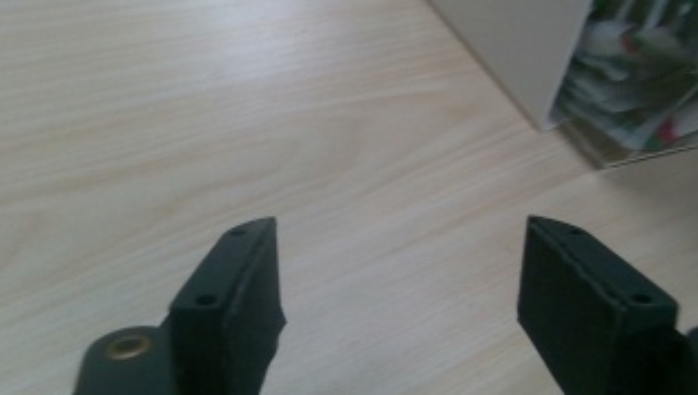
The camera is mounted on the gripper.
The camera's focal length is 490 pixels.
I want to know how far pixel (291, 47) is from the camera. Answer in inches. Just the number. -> 9.3
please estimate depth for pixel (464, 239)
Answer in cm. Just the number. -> 18.8
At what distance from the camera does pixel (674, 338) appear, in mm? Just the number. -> 67
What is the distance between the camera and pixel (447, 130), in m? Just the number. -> 0.221
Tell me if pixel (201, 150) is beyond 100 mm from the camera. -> Yes.
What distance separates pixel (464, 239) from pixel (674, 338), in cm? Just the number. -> 12.1
